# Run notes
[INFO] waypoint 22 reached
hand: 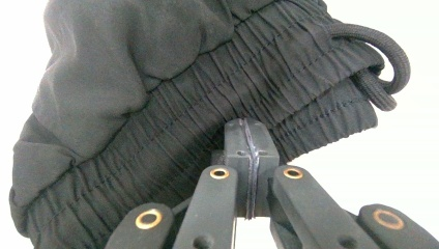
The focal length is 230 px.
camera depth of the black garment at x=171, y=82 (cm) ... 10.6
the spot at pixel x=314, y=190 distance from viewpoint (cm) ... 6.3
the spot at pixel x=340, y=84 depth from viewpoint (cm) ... 9.7
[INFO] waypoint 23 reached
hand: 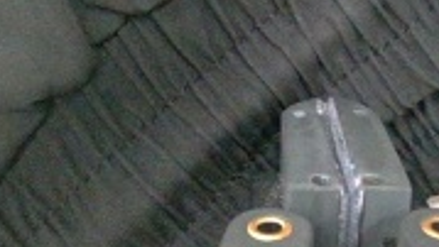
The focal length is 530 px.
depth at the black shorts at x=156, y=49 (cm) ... 10.8
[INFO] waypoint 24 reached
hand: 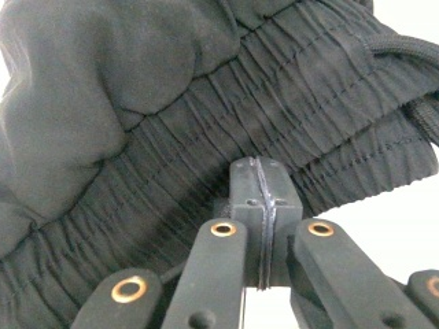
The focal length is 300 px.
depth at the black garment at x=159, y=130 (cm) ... 10.1
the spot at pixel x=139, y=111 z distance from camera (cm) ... 9.9
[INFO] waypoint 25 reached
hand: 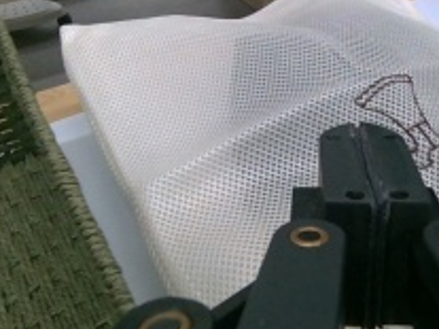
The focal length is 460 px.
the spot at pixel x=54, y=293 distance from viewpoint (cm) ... 31.2
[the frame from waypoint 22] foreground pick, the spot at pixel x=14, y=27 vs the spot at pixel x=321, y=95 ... spot at pixel x=321, y=95
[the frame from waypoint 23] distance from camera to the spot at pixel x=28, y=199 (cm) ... 11.4
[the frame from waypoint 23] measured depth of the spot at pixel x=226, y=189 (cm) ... 10.6
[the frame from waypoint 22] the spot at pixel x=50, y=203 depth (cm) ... 9.9
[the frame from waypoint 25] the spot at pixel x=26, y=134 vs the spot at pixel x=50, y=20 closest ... spot at pixel x=26, y=134
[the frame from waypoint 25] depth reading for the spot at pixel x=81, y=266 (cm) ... 32.4
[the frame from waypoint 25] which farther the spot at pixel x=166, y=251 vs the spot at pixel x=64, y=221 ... spot at pixel x=64, y=221
